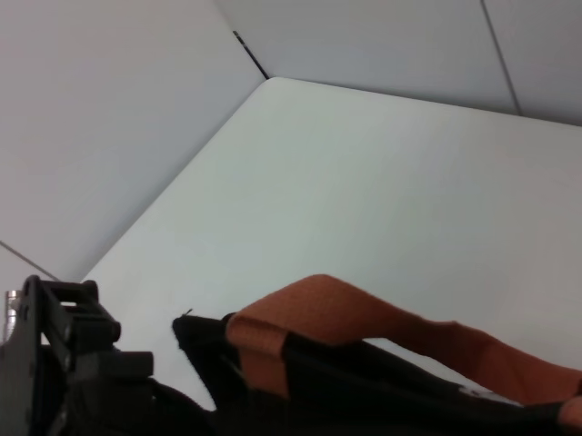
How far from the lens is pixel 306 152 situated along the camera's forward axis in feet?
2.095

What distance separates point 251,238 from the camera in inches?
23.43

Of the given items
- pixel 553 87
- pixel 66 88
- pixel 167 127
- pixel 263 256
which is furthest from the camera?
pixel 167 127

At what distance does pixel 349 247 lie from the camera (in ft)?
1.677

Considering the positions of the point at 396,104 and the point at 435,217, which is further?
the point at 396,104

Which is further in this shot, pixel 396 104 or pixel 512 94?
pixel 396 104

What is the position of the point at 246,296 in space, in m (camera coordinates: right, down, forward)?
(-0.050, 0.076, 0.544)

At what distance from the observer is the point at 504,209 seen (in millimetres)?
448

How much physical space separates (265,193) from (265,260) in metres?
0.101

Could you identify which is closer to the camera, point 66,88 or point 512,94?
point 512,94

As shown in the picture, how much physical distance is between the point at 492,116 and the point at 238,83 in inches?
15.73

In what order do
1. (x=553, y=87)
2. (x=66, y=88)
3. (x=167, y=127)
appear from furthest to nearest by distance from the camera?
(x=167, y=127) → (x=66, y=88) → (x=553, y=87)

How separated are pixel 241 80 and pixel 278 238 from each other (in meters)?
0.323

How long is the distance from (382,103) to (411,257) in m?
0.223

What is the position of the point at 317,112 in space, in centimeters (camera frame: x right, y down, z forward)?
(2.5, -13.2, 67.7)

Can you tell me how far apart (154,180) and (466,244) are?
0.469m

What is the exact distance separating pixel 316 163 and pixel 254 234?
4.23 inches

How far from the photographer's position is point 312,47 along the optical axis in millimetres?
659

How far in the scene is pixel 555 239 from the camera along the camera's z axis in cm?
40.9

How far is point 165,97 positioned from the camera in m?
0.737

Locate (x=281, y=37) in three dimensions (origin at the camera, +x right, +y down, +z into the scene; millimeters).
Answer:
(-20, -228, 691)

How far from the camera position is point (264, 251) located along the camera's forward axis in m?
0.571

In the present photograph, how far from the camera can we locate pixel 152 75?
2.352 ft
